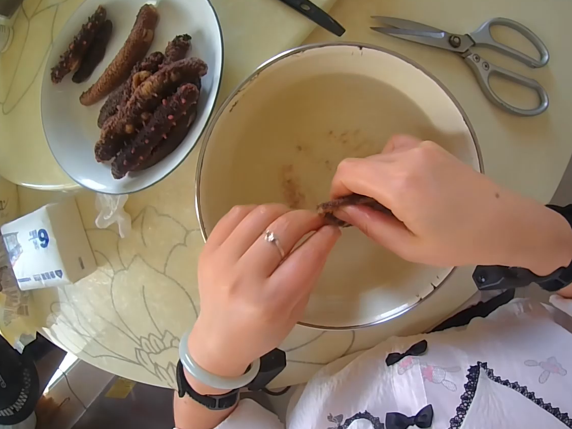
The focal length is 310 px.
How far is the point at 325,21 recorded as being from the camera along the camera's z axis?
0.683ft

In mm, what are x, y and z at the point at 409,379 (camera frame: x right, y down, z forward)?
(99, 134, 211)

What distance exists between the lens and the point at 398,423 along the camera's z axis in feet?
0.597

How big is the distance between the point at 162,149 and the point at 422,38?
24.8 centimetres

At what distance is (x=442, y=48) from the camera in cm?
23.7

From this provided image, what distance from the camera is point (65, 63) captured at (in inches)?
7.85

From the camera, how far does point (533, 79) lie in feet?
0.748

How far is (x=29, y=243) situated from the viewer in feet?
0.891

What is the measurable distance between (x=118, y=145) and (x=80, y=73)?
4.12 inches

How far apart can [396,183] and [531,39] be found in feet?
0.880

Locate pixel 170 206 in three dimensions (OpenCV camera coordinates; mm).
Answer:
(-118, -7, 304)

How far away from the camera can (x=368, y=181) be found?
0.175 m

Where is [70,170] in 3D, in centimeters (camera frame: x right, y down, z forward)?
(-18.9, -3.7, 22.4)

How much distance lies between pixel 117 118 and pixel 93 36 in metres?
0.098

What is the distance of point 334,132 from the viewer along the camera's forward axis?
261mm

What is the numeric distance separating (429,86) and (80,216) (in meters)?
0.382

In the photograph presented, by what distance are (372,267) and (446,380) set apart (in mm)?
120

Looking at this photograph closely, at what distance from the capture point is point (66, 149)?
227 mm
